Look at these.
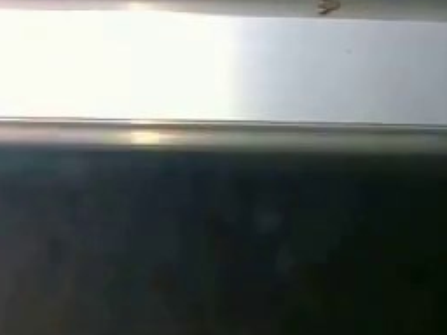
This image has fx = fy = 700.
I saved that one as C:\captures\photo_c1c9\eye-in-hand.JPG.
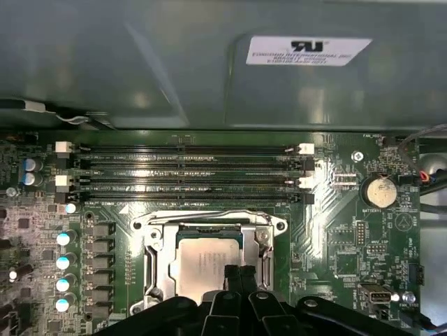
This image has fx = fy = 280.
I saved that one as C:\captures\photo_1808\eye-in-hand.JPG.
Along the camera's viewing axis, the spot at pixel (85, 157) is 177 millimetres out.
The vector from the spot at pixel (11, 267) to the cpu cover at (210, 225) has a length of 129 millimetres.
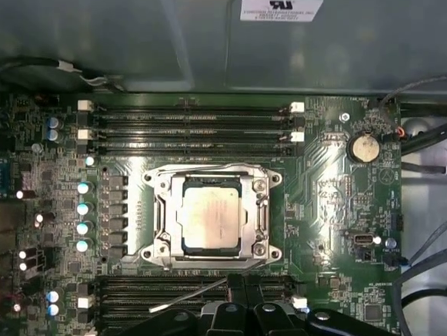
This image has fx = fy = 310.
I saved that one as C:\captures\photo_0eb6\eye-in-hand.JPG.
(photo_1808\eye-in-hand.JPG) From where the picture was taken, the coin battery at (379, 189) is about 180 millimetres away.
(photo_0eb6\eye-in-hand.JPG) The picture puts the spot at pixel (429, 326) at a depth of 239 millimetres.
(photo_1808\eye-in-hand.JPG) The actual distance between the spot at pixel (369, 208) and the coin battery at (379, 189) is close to 14 millimetres.
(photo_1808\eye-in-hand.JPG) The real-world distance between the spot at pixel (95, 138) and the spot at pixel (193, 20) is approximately 142 millimetres.
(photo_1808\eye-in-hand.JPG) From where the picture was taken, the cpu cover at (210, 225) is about 177 millimetres away.
